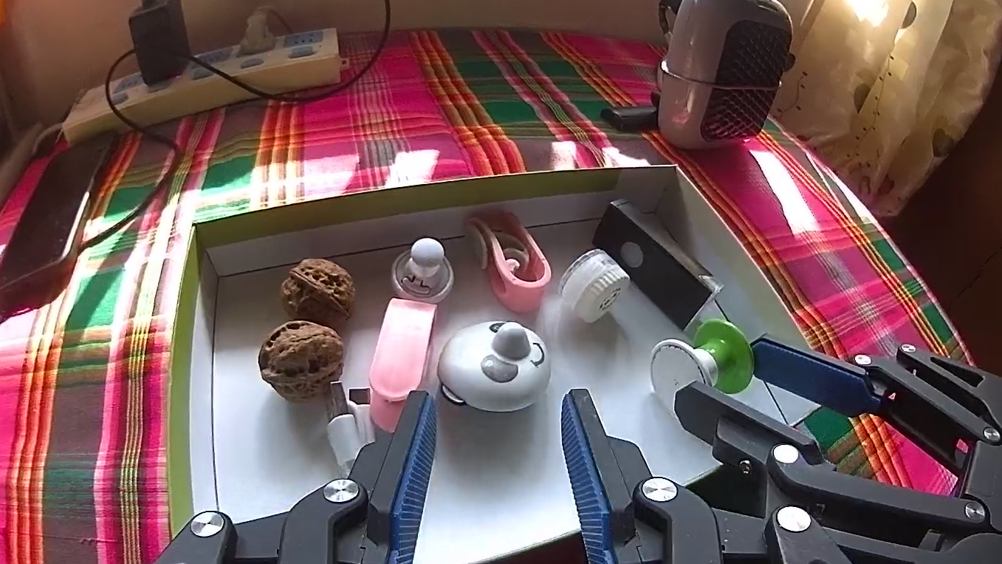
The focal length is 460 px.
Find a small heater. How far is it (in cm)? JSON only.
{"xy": [724, 66], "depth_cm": 25.1}
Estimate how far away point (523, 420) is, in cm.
16.5
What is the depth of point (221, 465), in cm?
13.4
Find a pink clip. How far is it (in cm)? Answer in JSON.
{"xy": [511, 256], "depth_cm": 19.7}
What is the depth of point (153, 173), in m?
0.233
